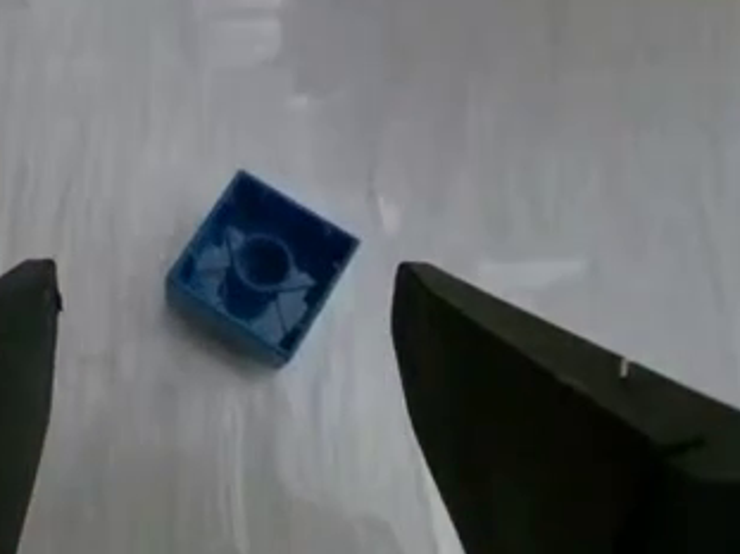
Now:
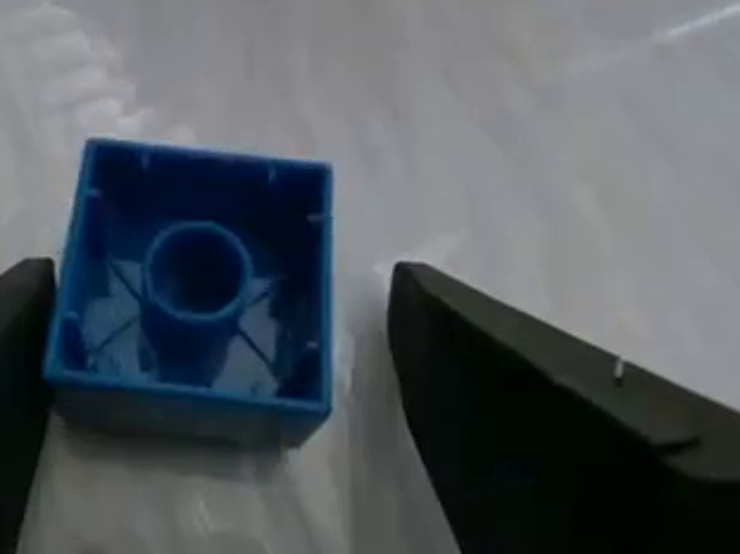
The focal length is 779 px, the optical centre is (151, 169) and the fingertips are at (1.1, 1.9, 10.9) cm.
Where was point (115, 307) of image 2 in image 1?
[220, 254]
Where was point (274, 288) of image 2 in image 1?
[309, 287]
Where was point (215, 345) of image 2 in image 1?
[259, 302]
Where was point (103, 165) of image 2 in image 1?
[242, 186]
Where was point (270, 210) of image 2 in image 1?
[319, 248]
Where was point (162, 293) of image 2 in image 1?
[241, 265]
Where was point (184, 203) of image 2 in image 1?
[275, 223]
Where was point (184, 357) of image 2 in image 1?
[241, 301]
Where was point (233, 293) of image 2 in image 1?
[278, 281]
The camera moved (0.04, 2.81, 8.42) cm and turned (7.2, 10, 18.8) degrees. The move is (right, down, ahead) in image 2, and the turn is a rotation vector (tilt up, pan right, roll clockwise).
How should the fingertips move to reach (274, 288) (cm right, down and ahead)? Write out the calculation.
In image 1: (309, 287)
Lens distortion: small
With the camera's turn undone = (309, 287) rotated by (-7.2, -10, -18.8) degrees = (220, 348)
Parallax in y = 348 − 288 = 60 px
Pixels from centre = 348 − 169 = 179 px
Depth = (focal length × move down − pixels from centre × move ahead) / parallax = (779 × 2.81 − 179 × 8.42) / 60 = (2188.99 − 1507.18) / 60 = 681.81 / 60 = 11.4 cm
Right of the camera = (x − centre x) × depth / focal length = (274 − 151) × 11.4 / 779 = 1.8 cm
Down from the camera = (y − centre y) × depth / focal length = (288 − 169) × 11.4 / 779 = 1.7 cm
Offset = (right, down, depth) − fingertips = (1.8, 1.7, 11.4) − (1.1, 1.9, 10.9) = (0.7, -0.2, 0.5) cm
Would the fingertips close on that exact spot? yes
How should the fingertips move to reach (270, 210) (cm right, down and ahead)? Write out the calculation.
In image 1: (319, 248)
Lens distortion: small
With the camera's turn undone = (319, 248) rotated by (-7.2, -10, -18.8) degrees = (216, 308)
Parallax in y = 308 − 210 = 98 px
Pixels from centre = 308 − 169 = 139 px
Depth = (focal length × move down − pixels from centre × move ahead) / parallax = (779 × 2.81 − 139 × 8.42) / 98 = (2188.99 − 1170.38) / 98 = 1018.61 / 98 = 10.4 cm
Right of the camera = (x − centre x) × depth / focal length = (270 − 151) × 10.4 / 779 = 1.6 cm
Down from the camera = (y − centre y) × depth / focal length = (210 − 169) × 10.4 / 779 = 0.5 cm
Offset = (right, down, depth) − fingertips = (1.6, 0.5, 10.4) − (1.1, 1.9, 10.9) = (0.5, -1.4, -0.5) cm
Would the fingertips close on that exact spot? maybe
